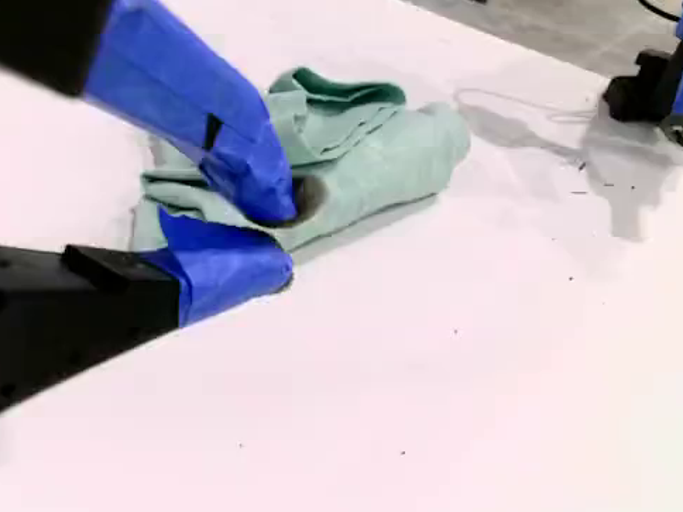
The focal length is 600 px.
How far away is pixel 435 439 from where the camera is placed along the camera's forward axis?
198 mm

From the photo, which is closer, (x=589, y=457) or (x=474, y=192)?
(x=589, y=457)

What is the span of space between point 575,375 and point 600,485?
4.4 cm

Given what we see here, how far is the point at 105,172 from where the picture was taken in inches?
10.95

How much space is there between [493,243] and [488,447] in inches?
4.31

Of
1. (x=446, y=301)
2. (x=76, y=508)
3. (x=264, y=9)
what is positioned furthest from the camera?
(x=264, y=9)

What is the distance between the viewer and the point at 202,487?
17.7 cm

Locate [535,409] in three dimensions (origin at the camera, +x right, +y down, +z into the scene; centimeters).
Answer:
(6.7, 5.9, 20.9)

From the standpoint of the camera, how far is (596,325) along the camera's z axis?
240 mm

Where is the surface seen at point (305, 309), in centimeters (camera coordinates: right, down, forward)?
(-1.4, 2.3, 23.1)

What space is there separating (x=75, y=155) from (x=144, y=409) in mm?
153

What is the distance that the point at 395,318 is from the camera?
235mm

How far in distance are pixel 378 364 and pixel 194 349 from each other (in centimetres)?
6.5

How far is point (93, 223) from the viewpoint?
25.1cm

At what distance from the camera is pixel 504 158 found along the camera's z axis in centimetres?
32.9

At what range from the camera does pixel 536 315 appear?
243 mm

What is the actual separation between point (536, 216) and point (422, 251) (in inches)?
2.62

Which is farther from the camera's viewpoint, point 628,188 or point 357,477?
point 628,188

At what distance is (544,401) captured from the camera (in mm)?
212

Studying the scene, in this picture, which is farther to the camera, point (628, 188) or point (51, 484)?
point (628, 188)

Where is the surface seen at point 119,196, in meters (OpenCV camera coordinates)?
(-0.096, -0.028, 0.266)

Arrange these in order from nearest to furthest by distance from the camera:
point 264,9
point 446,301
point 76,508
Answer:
point 76,508
point 446,301
point 264,9

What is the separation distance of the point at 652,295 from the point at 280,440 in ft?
0.553
